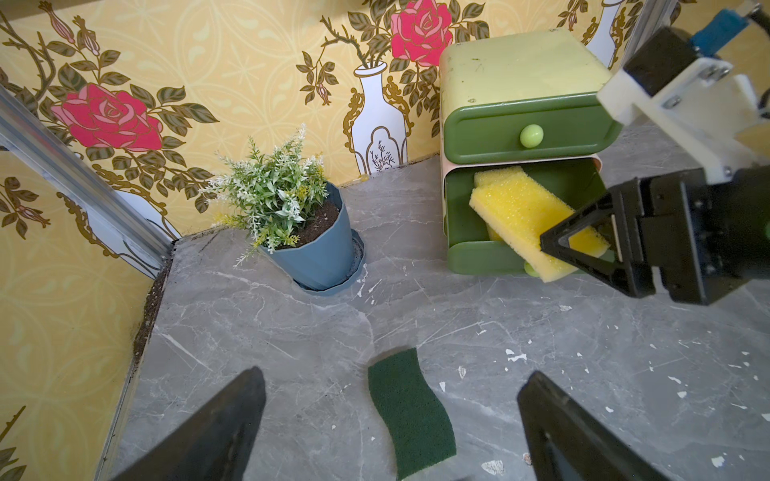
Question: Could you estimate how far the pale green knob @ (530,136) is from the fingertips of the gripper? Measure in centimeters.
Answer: About 26.1 centimetres.

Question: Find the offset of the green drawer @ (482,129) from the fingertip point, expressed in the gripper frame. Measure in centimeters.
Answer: 9.7 centimetres right, 5.3 centimetres up and 22.8 centimetres forward.

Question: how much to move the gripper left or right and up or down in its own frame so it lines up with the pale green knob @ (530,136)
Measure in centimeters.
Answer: 14.1 centimetres right and 4.9 centimetres up.

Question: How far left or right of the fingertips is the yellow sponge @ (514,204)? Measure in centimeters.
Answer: 13.3 centimetres right.

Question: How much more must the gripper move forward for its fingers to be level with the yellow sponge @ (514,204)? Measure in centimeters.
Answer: About 20.1 centimetres.

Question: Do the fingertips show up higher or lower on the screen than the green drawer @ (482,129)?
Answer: Lower.

